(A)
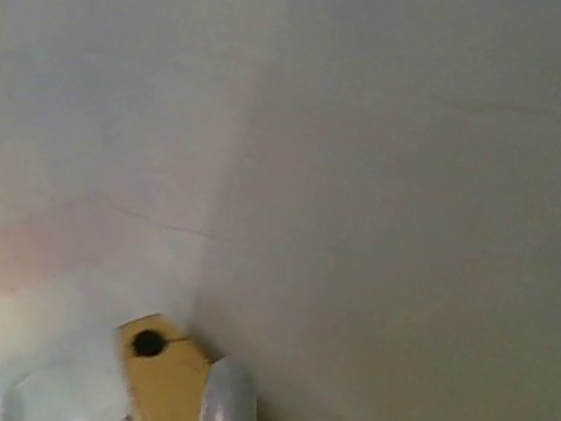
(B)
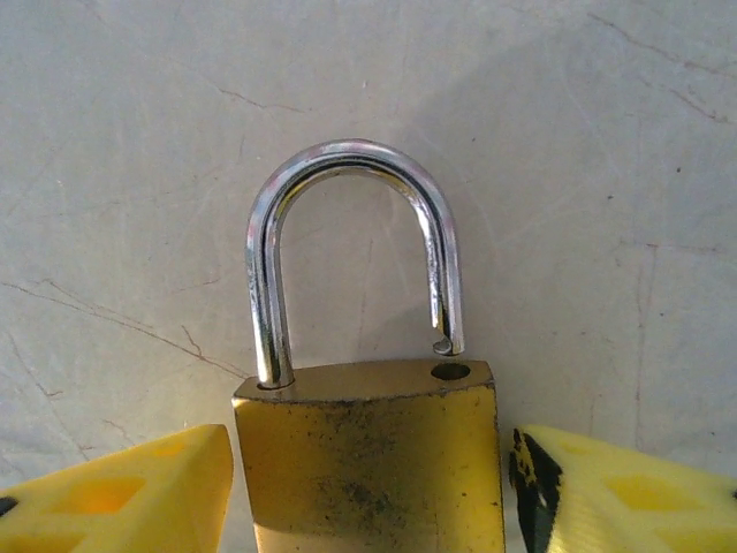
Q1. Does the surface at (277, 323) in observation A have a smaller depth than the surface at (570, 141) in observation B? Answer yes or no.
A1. No

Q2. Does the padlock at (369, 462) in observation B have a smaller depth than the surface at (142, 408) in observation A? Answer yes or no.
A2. Yes

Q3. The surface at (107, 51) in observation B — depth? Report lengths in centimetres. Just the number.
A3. 8.7

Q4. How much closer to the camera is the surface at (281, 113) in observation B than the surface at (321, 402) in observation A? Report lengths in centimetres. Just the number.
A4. 2.2

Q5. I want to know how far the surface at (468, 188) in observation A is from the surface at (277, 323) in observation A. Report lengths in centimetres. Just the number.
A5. 4.7

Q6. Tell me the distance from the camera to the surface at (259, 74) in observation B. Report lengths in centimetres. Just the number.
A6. 8.5

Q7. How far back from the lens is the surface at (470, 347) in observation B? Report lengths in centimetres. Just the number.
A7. 9.0

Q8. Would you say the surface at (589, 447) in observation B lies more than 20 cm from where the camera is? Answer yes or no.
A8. No

